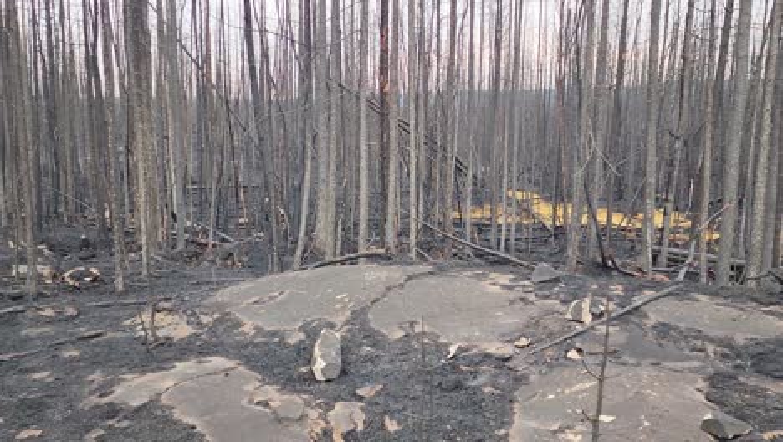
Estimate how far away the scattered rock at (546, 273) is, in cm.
548.8
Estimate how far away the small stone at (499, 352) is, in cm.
430.9
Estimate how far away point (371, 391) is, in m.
4.031
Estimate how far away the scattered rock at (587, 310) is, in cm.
459.8
